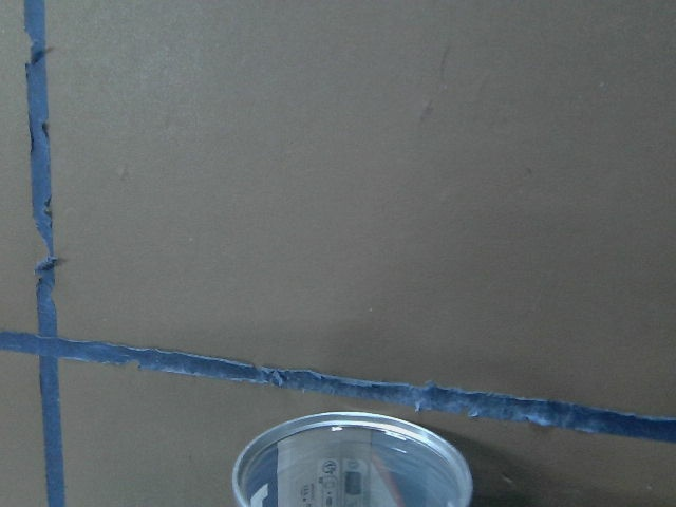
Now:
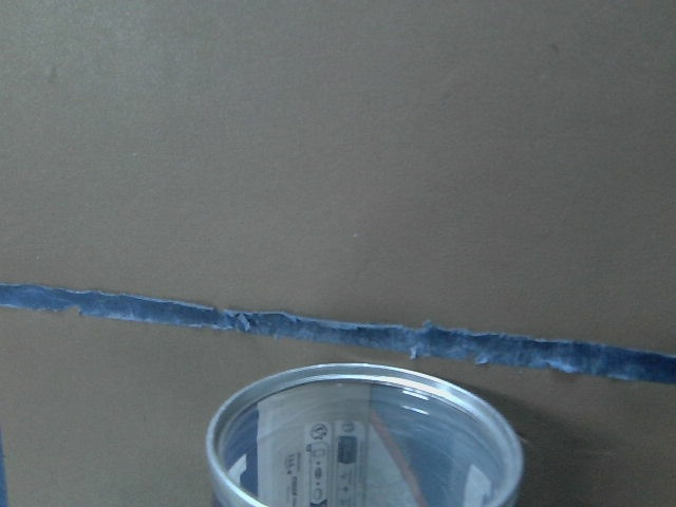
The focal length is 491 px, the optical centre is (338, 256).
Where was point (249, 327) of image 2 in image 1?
[282, 382]
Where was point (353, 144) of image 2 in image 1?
[369, 238]
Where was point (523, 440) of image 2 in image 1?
[507, 480]
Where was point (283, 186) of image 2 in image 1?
[312, 269]
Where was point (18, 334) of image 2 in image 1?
[84, 382]
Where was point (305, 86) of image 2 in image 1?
[332, 191]
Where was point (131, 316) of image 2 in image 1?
[182, 370]
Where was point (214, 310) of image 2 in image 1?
[253, 367]
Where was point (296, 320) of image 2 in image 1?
[321, 377]
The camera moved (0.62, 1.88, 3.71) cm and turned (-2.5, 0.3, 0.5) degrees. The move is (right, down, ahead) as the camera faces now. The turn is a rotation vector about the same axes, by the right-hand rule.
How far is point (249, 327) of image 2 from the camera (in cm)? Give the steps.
Same point in image 1: (282, 382)
Lens distortion: small
With the camera's turn undone = (282, 382) rotated by (2.5, -0.3, -0.5) degrees = (281, 360)
Shift in y = 360 - 327 = 33 px
Pixels from centre = 360 - 256 = 104 px
Depth = (focal length × move down - pixels from centre × move ahead) / shift = (491 × 1.88 - 104 × 3.71) / 33 = (923.08 - 385.84) / 33 = 537.24 / 33 = 16.3 cm
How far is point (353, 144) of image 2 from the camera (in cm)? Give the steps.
Same point in image 1: (369, 238)
Lens distortion: small
With the camera's turn undone = (369, 238) rotated by (2.5, -0.3, -0.5) degrees = (366, 216)
Shift in y = 216 - 144 = 72 px
Pixels from centre = 216 - 256 = -40 px
Depth = (focal length × move down - pixels from centre × move ahead) / shift = (491 × 1.88 - (-40) × 3.71) / 72 = (923.08 - (-148.4)) / 72 = 1071.48 / 72 = 14.9 cm
